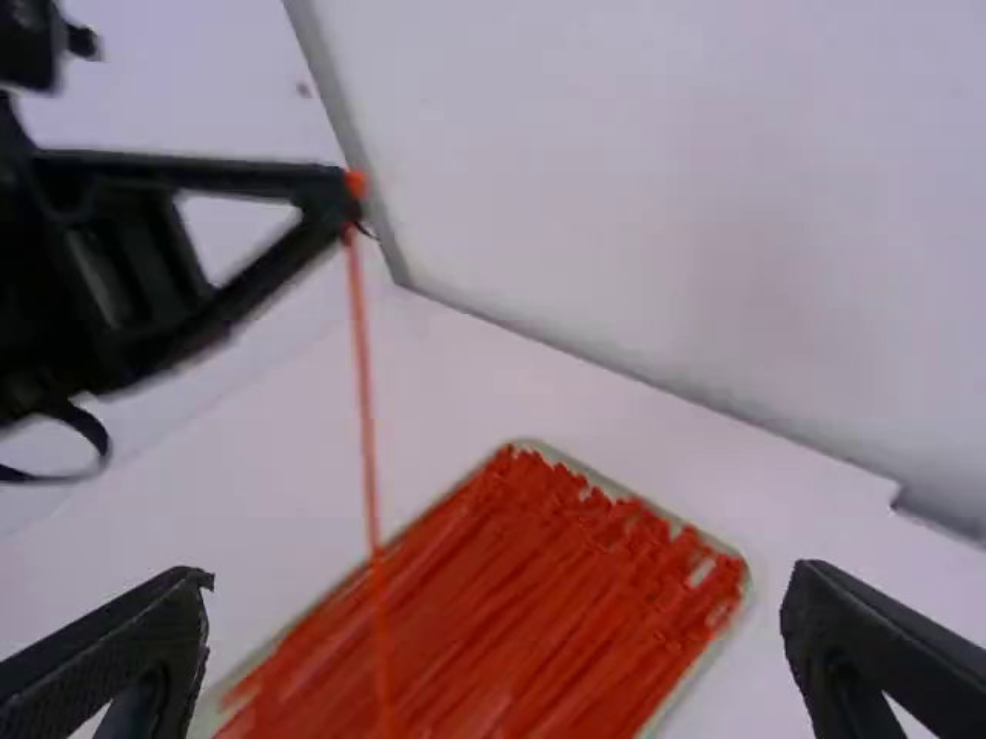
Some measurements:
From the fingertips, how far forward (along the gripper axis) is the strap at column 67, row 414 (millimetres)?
72 mm

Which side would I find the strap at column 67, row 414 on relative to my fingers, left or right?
Left

